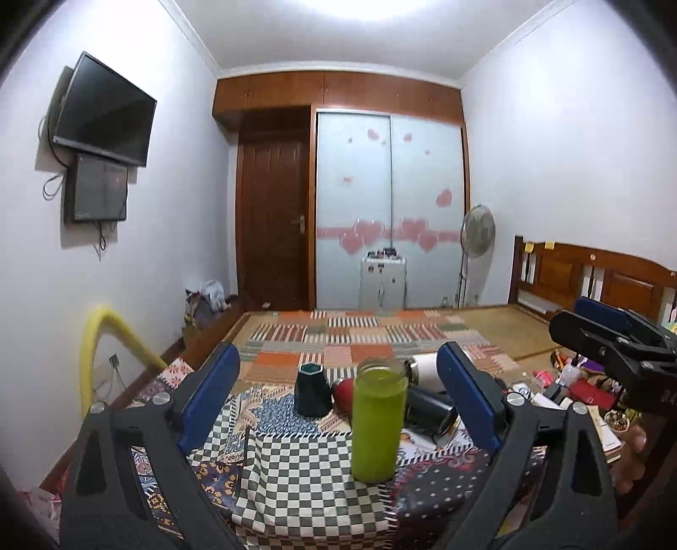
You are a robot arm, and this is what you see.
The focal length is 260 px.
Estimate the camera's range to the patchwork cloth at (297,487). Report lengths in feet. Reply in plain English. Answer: Measured from the camera, the patchwork cloth at (297,487) is 0.8 ft away.
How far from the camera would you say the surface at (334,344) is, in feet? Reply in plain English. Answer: Relative to the camera, the surface at (334,344) sits at a depth of 3.7 ft.
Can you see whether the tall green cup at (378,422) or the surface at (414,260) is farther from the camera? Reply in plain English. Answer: Of the tall green cup at (378,422) and the surface at (414,260), the one farther from the camera is the surface at (414,260).
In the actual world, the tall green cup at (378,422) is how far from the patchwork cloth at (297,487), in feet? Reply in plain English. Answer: The Euclidean distance from the tall green cup at (378,422) to the patchwork cloth at (297,487) measures 0.5 ft.
